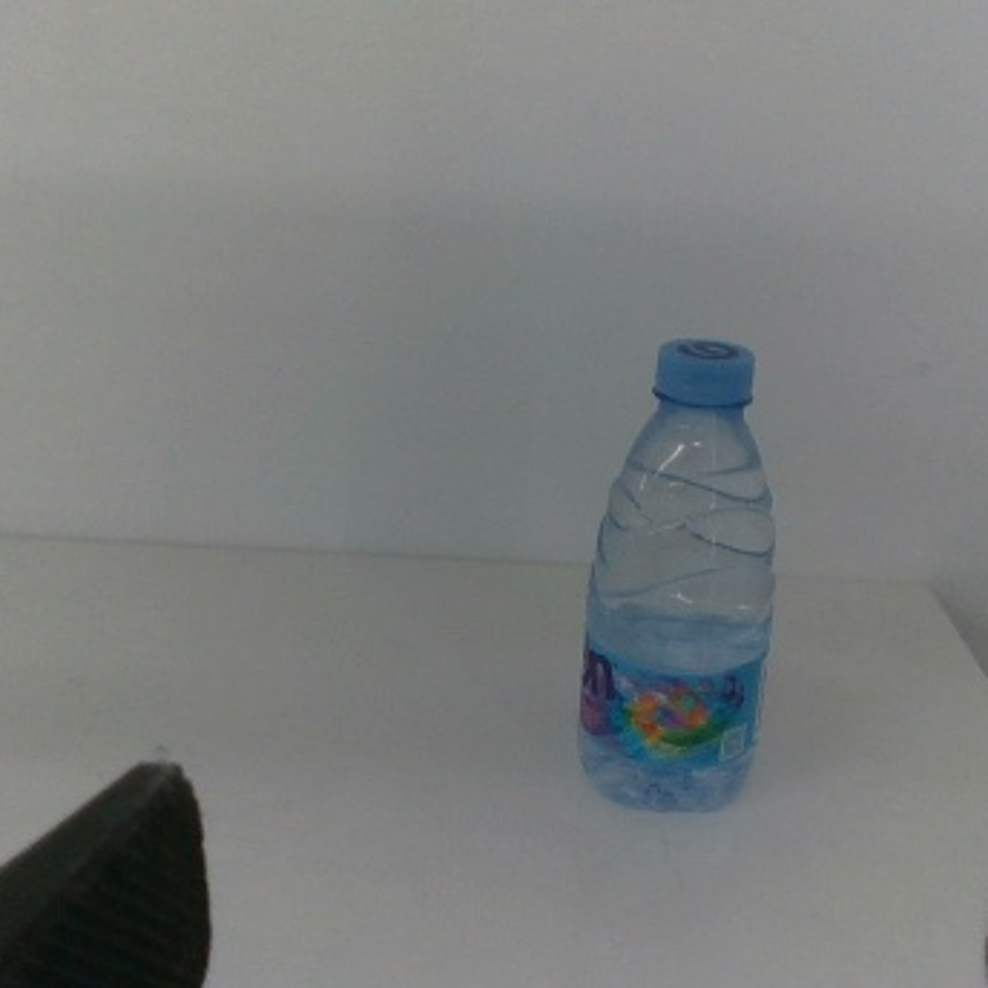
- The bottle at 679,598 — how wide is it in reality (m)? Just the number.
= 0.063
